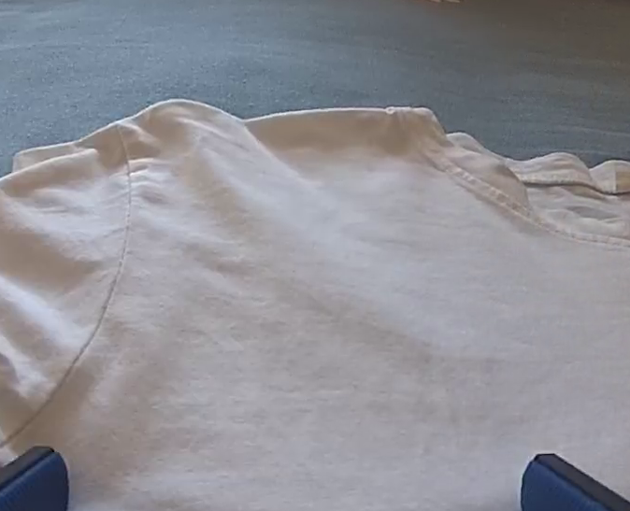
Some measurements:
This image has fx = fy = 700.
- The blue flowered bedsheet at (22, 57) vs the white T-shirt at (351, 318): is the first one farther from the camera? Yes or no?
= Yes
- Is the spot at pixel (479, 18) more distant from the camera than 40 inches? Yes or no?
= No
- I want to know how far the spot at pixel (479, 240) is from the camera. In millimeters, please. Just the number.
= 251
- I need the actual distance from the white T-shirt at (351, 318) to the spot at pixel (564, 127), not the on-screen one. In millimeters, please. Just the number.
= 227
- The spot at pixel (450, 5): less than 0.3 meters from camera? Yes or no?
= No
